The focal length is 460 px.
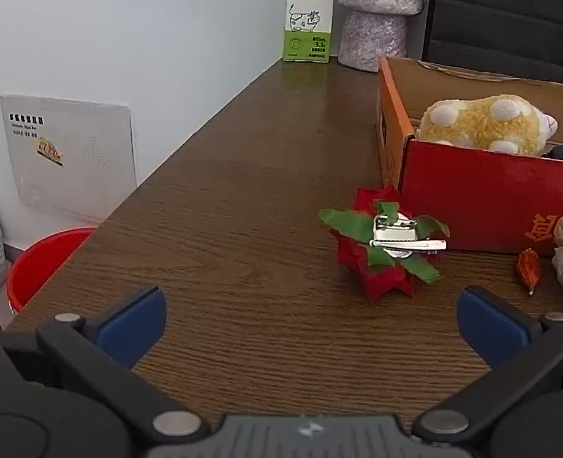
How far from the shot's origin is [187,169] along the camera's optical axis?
0.353 meters

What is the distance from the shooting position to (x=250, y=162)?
14.54 inches

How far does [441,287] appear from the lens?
9.65 inches

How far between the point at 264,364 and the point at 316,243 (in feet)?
0.324

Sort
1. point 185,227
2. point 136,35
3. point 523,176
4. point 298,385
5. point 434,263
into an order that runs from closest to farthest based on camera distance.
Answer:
point 298,385 → point 523,176 → point 434,263 → point 185,227 → point 136,35

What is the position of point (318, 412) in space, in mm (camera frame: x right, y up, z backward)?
(14, -76, -179)

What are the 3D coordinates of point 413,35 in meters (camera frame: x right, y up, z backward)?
(0.205, 0.300, -0.648)

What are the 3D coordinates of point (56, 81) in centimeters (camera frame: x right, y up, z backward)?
(-52.2, 32.2, -92.0)

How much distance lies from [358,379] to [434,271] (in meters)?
0.077

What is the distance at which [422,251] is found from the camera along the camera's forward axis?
23.4cm

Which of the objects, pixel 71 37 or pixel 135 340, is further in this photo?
pixel 71 37

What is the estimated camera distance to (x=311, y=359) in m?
0.203

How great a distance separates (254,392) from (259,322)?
0.140 ft

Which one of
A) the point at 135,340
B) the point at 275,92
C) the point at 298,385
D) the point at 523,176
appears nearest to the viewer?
the point at 135,340

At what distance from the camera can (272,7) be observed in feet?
2.387

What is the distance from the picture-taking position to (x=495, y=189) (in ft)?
0.789

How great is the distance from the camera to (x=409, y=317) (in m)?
0.226

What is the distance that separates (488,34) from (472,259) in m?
0.453

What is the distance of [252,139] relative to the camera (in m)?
0.410

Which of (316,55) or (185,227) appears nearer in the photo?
(185,227)

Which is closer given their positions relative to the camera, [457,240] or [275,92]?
[457,240]

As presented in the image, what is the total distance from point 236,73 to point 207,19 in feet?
0.378

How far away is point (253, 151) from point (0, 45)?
3.059ft
